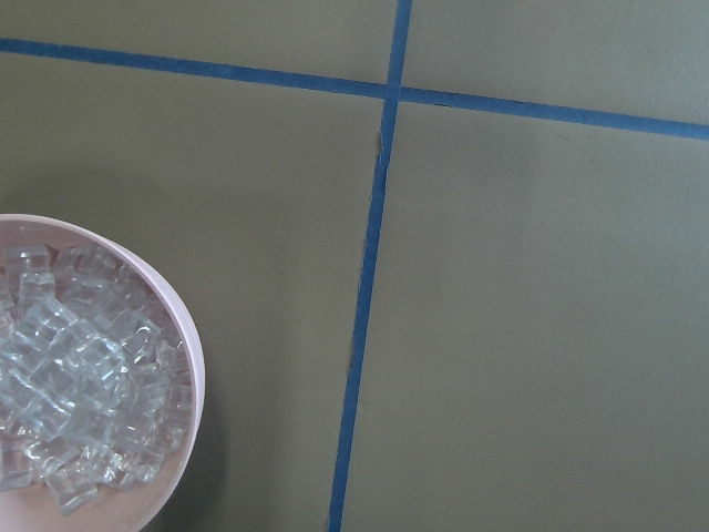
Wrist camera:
[request] Distance from pixel (532, 514) to pixel (474, 224)? Report lengths in millimeters.
[reply] I get 219 millimetres.
[request] need distance pixel (517, 355) to pixel (319, 82)
Report lengths in millimeters.
[reply] About 244 millimetres.
[request] How far is pixel (561, 98) from where the picture was taken? Report lengths in millimeters.
[reply] Close to 364 millimetres.
